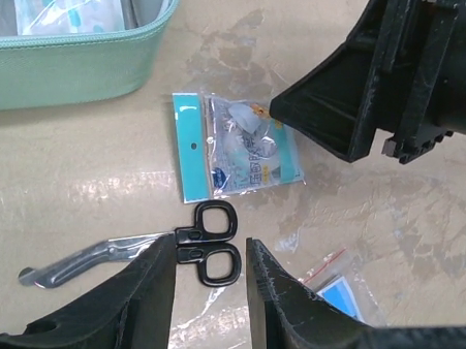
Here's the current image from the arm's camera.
The Euclidean distance from the gripper fingertips to the small scissors is 140 millimeters.
The Euclidean distance from the gripper fingertips to the teal tape packet at (236,151) is 171 millimeters.
